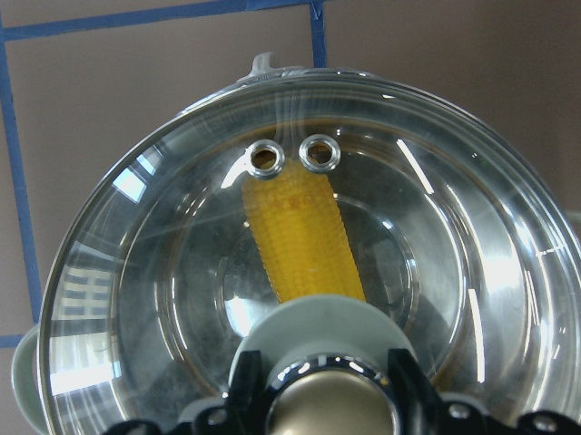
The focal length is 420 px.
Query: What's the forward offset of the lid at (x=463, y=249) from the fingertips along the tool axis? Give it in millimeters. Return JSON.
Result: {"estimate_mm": 79}
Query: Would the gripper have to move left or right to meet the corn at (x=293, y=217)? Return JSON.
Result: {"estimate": "left"}
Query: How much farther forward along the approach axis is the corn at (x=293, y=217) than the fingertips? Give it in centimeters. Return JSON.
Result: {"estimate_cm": 6.6}
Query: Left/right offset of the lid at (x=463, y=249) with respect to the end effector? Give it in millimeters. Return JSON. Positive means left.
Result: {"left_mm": -84}
